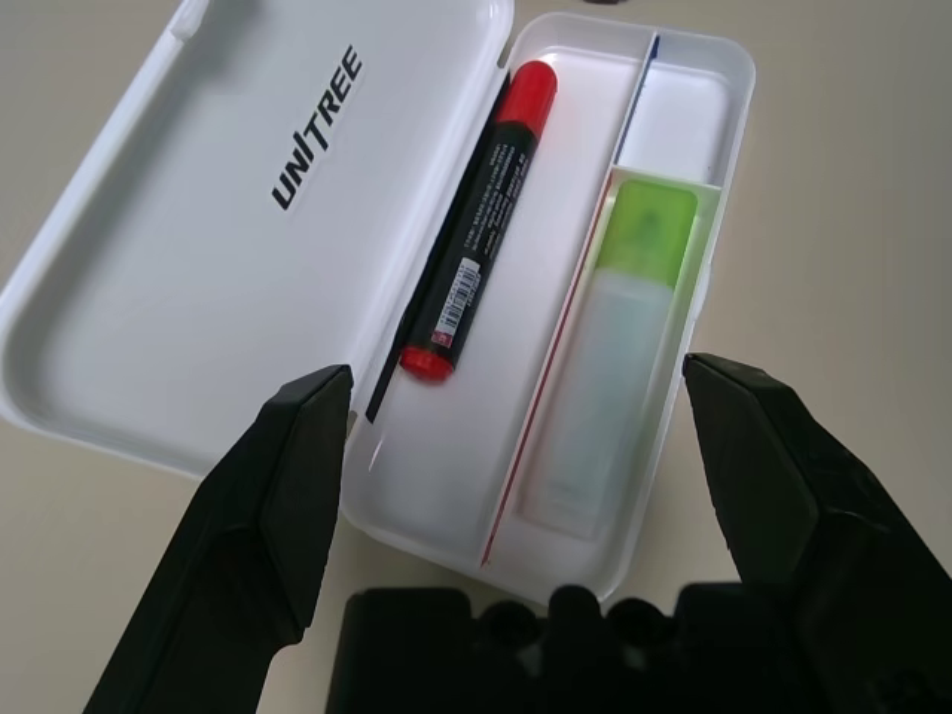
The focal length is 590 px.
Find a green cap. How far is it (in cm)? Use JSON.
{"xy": [652, 214], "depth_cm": 18.7}
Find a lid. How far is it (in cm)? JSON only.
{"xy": [246, 252], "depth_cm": 15.1}
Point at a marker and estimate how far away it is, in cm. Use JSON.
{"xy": [441, 326], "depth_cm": 17.8}
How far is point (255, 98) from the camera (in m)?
0.15
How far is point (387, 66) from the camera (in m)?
0.18
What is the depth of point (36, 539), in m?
0.19
